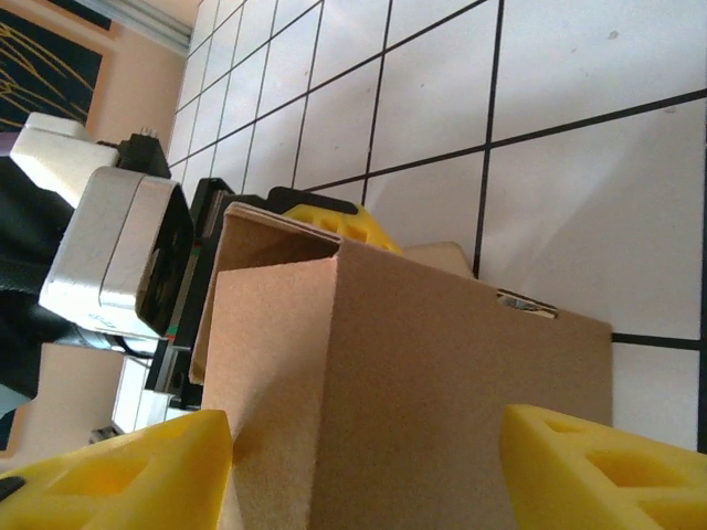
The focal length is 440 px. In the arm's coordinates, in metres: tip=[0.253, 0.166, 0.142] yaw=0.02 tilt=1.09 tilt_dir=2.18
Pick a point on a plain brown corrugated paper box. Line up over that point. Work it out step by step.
Plain brown corrugated paper box: at (367, 367)
Going straight down, the gripper lands at: (362, 430)
Error right in the picture ≈ 0.006 m
Error up in the picture ≈ 0.012 m
Picture right, in the arm's axes = (cos(yaw), sin(yaw)) = (cos(0.02), sin(0.02)) = (1.000, 0.020)
Picture up, in the arm's axes = (-sin(yaw), cos(yaw)) = (-0.020, 1.000)
Move = error right × picture right + error up × picture up = 0.006 × (1.000, 0.020) + 0.012 × (-0.020, 1.000) = (0.006, 0.012) m
Target = tip + move = (0.253, 0.166) + (0.006, 0.012) = (0.259, 0.178) m
Length of the move = √(0.006² + 0.012²) = 0.013 m
Lined up already (within 0.02 m)? 0.013 < 0.02, so yes
